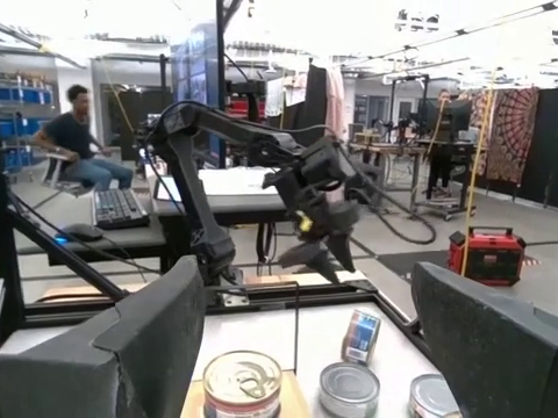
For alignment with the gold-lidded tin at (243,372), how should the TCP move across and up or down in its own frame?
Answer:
4.8 centimetres left, 25.4 centimetres down
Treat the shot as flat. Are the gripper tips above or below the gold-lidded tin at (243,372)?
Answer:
Above
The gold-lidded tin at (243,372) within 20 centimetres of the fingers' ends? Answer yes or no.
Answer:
No
